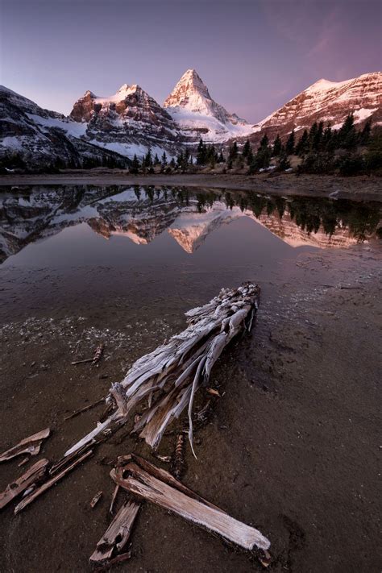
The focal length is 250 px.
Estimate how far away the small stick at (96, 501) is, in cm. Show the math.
Edges: (101, 491), (90, 507)
True size ≈ 26.4 cm
Size in pixels = √((101 − 90)² + (507 − 491)²) = 19 px
Distance = focal length × true size / size in pixels = 250 × 26.4 / 19 = 347.4 cm
